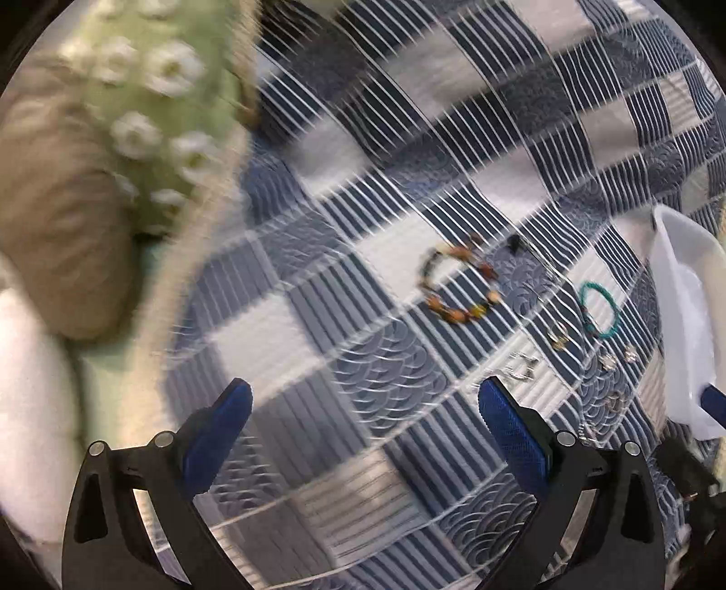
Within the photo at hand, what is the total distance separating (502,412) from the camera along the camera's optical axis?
3.42 inches

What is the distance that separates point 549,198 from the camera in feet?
0.814

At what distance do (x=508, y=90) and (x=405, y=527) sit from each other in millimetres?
370

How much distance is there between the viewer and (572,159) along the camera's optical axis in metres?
0.211

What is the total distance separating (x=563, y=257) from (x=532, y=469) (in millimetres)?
242

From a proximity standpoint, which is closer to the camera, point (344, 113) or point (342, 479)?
point (342, 479)

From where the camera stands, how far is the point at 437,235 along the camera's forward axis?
24.5cm

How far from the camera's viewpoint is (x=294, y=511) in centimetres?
15.4

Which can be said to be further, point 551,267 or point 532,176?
point 532,176

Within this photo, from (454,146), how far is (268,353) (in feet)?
0.856

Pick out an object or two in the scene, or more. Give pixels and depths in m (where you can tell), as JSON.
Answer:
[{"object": "teal bead bracelet", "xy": [600, 310]}, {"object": "brown bead bracelet", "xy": [458, 291]}, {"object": "brown cushion", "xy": [59, 245]}, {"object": "green daisy pillow", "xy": [159, 105], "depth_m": 0.141}, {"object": "white plastic tray", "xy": [685, 327]}]

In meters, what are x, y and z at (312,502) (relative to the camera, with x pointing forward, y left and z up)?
(0.157, 0.034, -0.139)

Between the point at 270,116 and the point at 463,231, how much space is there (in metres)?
0.229

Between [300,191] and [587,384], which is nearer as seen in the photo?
[587,384]

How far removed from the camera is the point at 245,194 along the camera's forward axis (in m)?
0.237

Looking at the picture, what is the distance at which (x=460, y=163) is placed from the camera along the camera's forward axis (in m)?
0.253

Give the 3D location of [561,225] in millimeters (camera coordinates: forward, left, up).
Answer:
(241, -218, 84)

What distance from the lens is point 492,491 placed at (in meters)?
0.148
